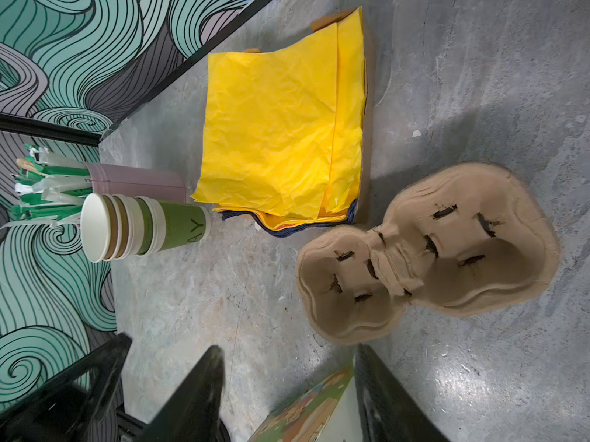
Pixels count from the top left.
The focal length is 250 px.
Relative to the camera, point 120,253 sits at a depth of 33.5 cm.
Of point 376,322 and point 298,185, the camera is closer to point 376,322.
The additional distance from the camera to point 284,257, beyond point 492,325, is 11.9 cm.
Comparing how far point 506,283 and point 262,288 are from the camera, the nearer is point 506,283.
